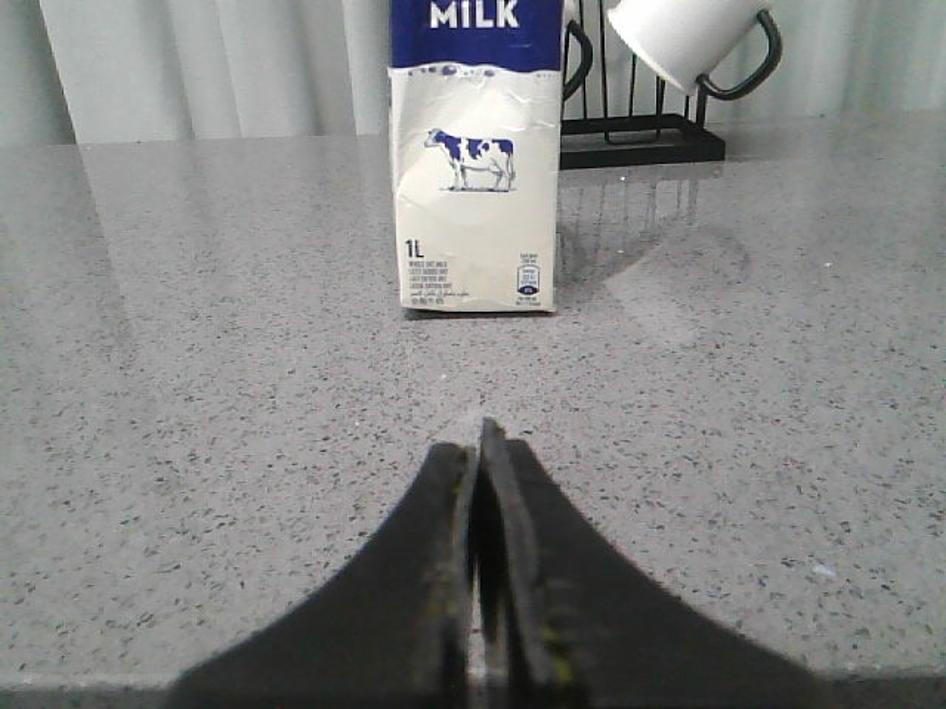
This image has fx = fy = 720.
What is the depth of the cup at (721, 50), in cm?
50.6
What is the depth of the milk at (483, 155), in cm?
30.8
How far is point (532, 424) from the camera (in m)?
0.264
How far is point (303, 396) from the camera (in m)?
0.289
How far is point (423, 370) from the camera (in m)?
0.304
